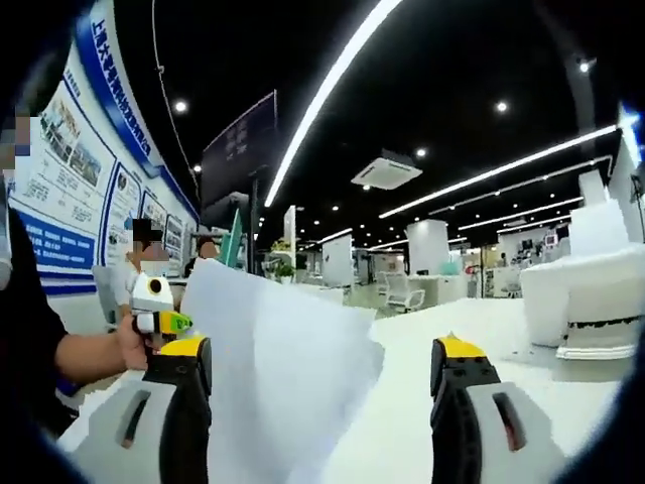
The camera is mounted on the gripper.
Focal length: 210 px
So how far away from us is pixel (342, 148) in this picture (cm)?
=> Depth: 317 cm.
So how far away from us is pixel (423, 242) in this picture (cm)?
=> Depth: 524 cm.
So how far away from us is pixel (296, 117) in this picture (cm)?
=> Depth: 246 cm.
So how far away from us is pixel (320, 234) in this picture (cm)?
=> Depth: 539 cm.
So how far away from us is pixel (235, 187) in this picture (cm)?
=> Depth: 81 cm.
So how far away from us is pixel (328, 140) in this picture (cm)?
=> Depth: 297 cm.
